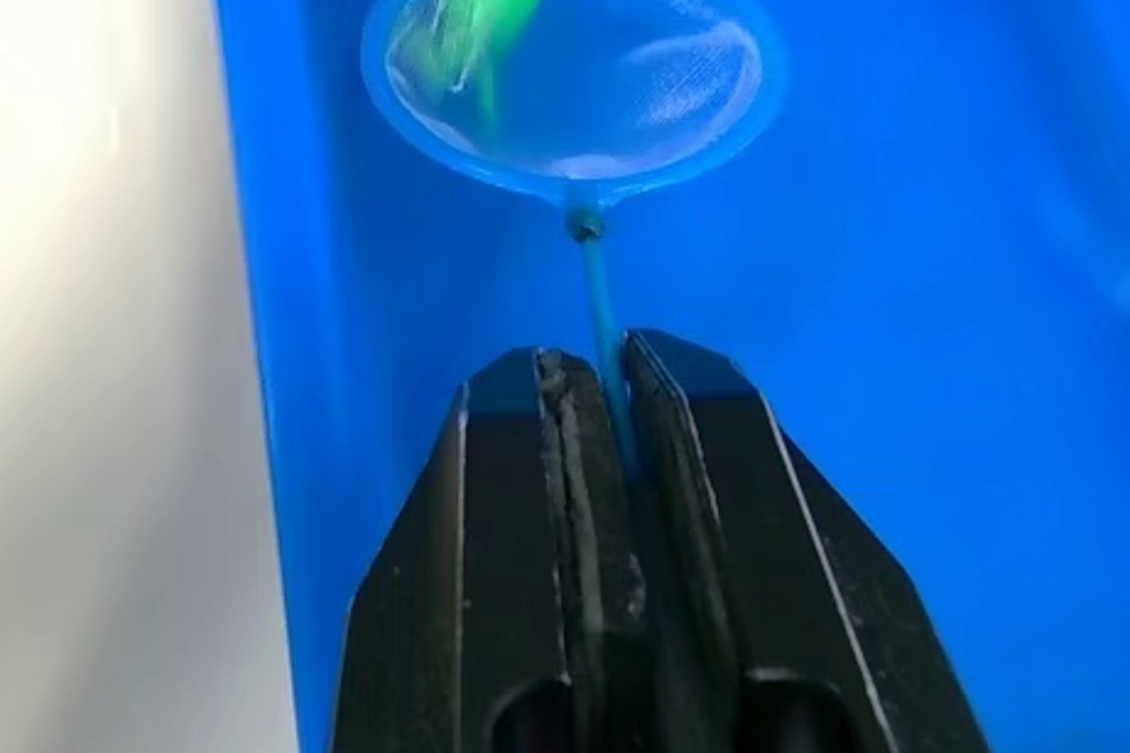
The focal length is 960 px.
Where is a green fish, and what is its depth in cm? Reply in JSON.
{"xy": [486, 1], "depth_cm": 16.6}
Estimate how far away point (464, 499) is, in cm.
6.6
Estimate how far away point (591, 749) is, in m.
0.061
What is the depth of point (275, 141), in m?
0.131
